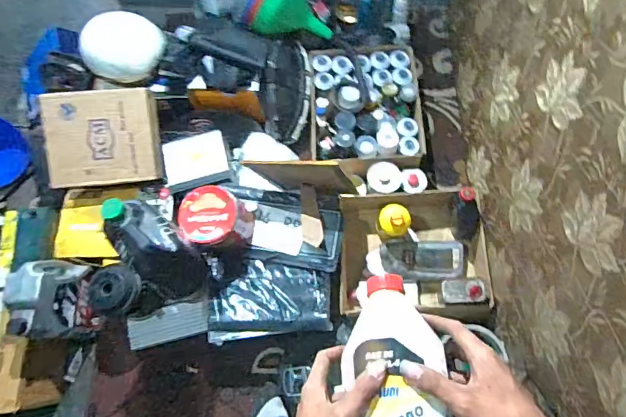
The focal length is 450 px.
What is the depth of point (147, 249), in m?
0.936
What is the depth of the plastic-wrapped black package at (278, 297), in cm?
125.7
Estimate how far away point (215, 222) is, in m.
1.158
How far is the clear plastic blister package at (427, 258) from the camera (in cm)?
137.1
